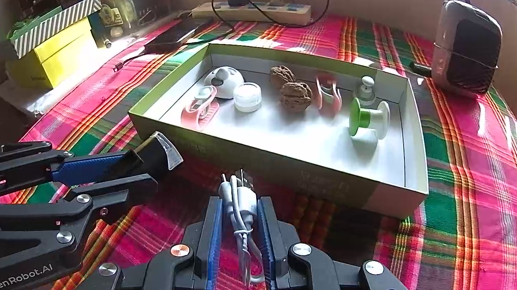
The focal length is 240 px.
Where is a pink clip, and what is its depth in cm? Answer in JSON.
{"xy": [196, 114], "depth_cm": 20.4}
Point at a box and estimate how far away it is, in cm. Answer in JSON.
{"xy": [366, 184], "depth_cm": 12.9}
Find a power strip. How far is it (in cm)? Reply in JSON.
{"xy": [287, 13], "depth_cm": 39.3}
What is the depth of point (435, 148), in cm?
17.4
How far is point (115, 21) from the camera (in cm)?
49.5
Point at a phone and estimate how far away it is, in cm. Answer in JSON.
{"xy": [171, 39], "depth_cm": 36.8}
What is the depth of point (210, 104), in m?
0.238
